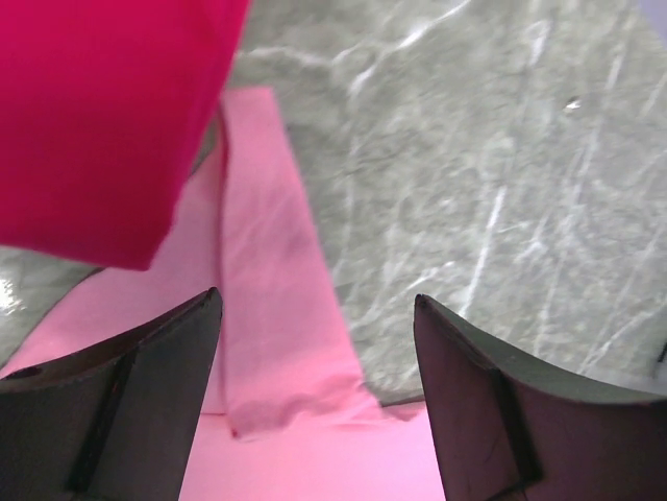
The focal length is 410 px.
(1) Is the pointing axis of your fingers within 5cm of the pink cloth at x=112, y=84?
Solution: no
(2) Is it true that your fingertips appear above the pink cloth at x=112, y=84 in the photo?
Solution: no
